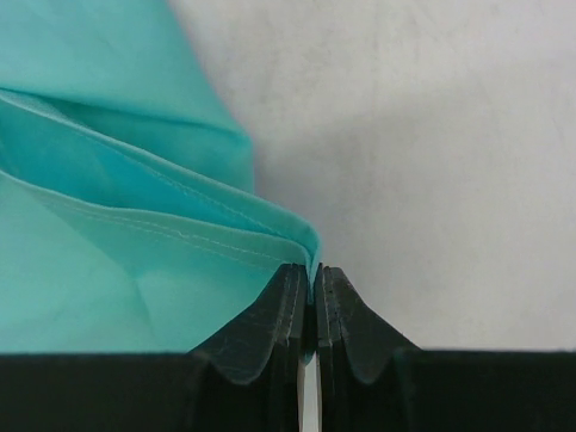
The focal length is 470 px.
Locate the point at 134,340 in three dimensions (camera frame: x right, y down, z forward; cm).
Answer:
(-6.7, 5.4, 20.9)

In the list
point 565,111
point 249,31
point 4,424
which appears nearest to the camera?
point 4,424

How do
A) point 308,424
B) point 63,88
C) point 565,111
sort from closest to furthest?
1. point 63,88
2. point 308,424
3. point 565,111

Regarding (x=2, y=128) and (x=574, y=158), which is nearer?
(x=2, y=128)

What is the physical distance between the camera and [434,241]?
257 millimetres

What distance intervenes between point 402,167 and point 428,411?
0.752 ft

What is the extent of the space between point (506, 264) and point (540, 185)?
5.2 centimetres

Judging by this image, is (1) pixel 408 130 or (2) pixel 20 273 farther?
(1) pixel 408 130

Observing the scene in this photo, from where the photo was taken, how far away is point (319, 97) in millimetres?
235

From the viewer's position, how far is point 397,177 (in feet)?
0.82

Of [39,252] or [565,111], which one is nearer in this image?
[39,252]

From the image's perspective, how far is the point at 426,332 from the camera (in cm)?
26.0

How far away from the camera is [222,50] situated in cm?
22.3

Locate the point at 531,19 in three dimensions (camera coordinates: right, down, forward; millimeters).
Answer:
(141, -114, 262)

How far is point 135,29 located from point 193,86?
0.03m

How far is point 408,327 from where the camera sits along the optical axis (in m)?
0.26

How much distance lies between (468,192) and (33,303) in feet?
0.73

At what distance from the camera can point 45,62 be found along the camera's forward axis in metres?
0.19

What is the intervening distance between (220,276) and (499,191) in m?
0.17

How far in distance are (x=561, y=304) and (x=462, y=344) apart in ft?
0.24

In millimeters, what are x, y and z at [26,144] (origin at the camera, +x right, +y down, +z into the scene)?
(-107, -29, 196)

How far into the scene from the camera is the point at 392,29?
0.24 meters

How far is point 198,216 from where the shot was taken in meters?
0.20
